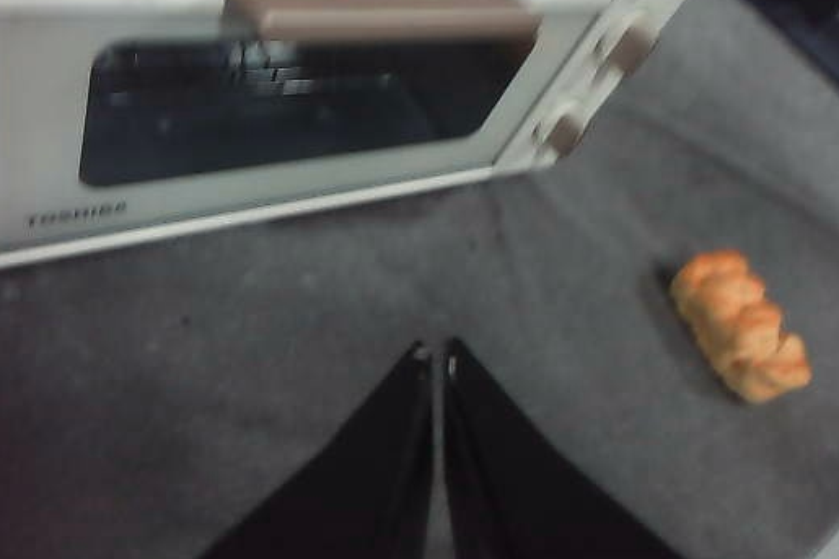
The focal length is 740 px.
[request] Range to the handle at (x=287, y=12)? Tell me briefly.
[reply] Close to 0.253m.
[request] For the gripper to line up with the handle, what vertical move in the gripper's own frame is needed? Tell me briefly.
[reply] A correction of 0.038m up.
[request] How far apart sideways are the gripper tips and the handle, and in what direction? Tell me briefly.
[reply] Roughly 0.053m left for the handle.
[request] how far do I still have to push forward to be even with the bread at (x=729, y=313)
Answer in a sentence.
[reply] I'd say 0.322m.
[request] I need to line up with the bread at (x=729, y=313). How far sideways? Tell me briefly.
[reply] Looks like 0.189m right.
